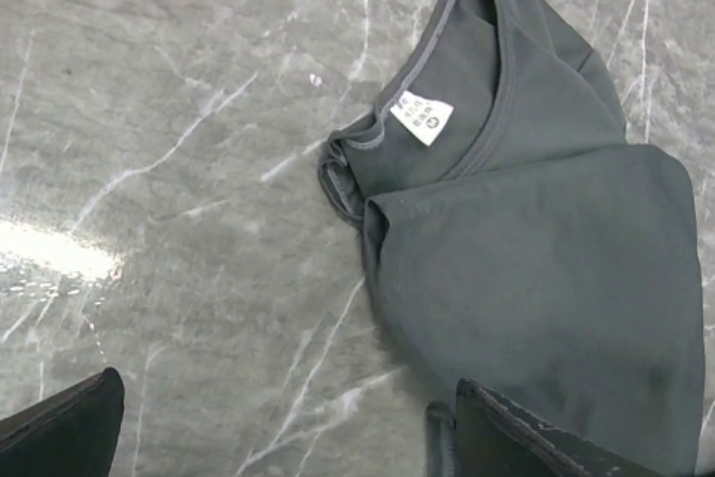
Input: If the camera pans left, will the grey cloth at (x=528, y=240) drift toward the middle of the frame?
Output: no
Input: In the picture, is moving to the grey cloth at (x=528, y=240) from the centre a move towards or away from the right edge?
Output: towards
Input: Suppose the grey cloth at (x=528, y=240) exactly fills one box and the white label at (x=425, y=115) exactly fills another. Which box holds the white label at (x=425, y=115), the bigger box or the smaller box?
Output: the smaller box
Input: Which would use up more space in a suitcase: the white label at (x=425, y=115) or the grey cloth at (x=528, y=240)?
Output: the grey cloth
